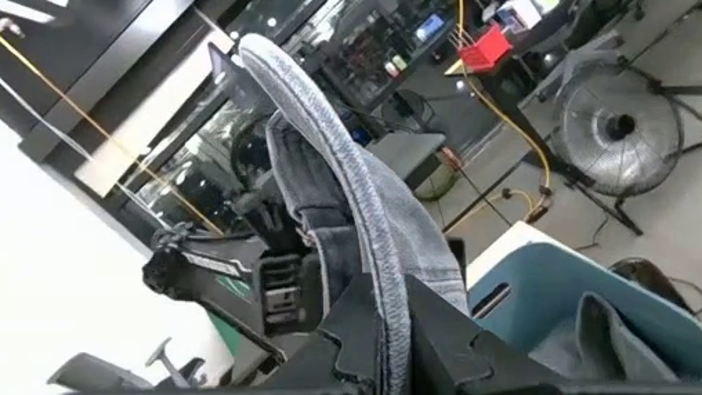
Input: Need depth of pixel (125, 347) from the camera. Answer in meters. Roughly is fine. Number only.
Output: 3.1
Input: Need depth of pixel (140, 40) from the camera. Answer in meters. Roughly is fine. Number only.
Output: 3.1
Input: Need depth of pixel (116, 71) from the camera. Answer in meters. Roughly is fine. Number only.
Output: 3.2
Input: Need depth of pixel (165, 181) from the camera. Answer in meters. Roughly is fine. Number only.
Output: 3.5
